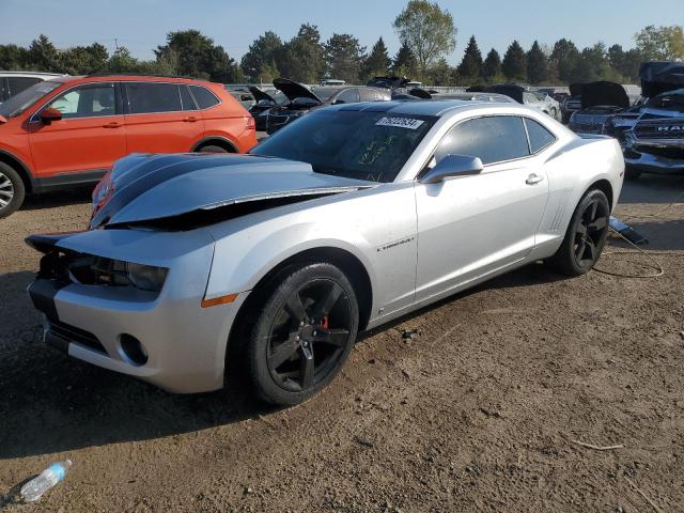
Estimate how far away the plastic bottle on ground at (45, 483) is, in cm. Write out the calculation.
Endpoints: (21, 499), (71, 460)
True size ≈ 25.2 cm
Apparent size = √((71 − 21)² + (499 − 460)²) = 63 px
Focal length ≈ 560 px
Distance = focal length × true size / apparent size = 560 × 25.2 / 63 = 224.0 cm
